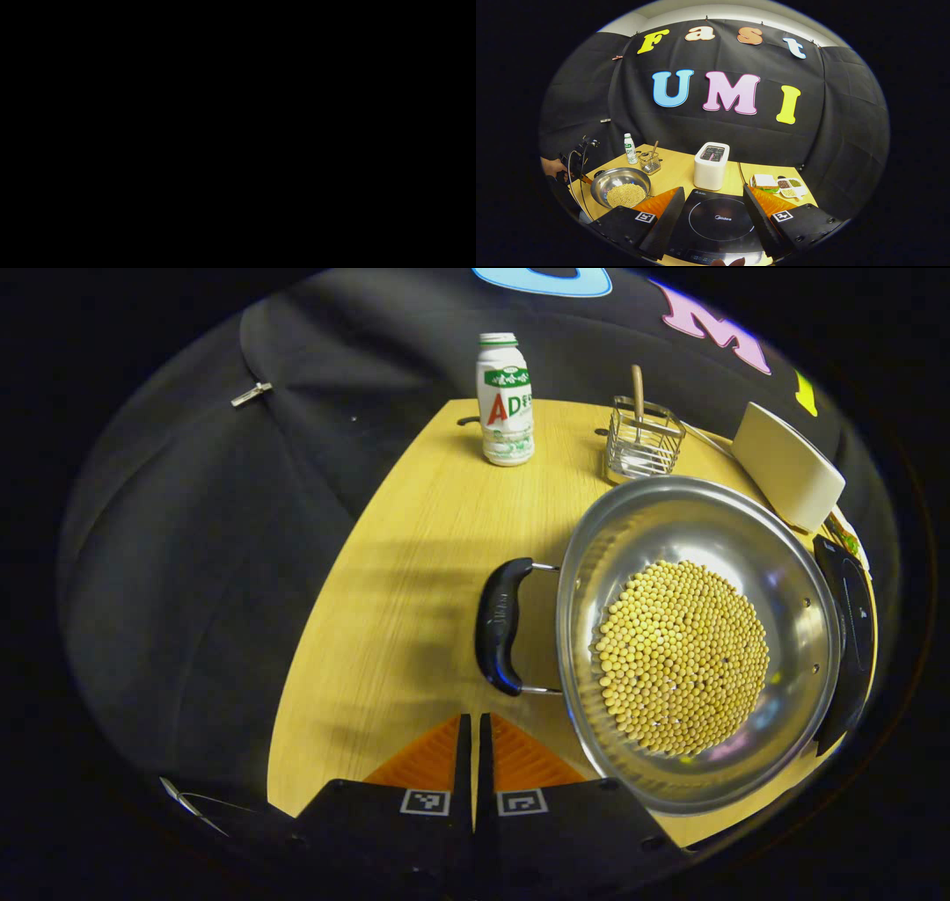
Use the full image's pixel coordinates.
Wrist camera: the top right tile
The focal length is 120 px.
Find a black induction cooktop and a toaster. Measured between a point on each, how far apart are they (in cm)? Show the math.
Black induction cooktop: at (713, 221), depth ≈ 27.0 cm
Toaster: at (711, 166), depth ≈ 42.5 cm
Difference in the image plane ≈ 16.5 cm
Depth difference = 42.5 - 27.0 = 15.5 cm
Distance = √(difference in the image plane² + depth difference²) = √(16.5² + 15.5²) = 22.6 cm
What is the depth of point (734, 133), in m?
0.825
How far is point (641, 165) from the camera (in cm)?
52.6
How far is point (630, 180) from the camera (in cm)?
39.4
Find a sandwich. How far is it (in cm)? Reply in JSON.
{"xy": [772, 182], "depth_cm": 45.9}
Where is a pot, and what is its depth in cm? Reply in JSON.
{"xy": [620, 182], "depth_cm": 36.5}
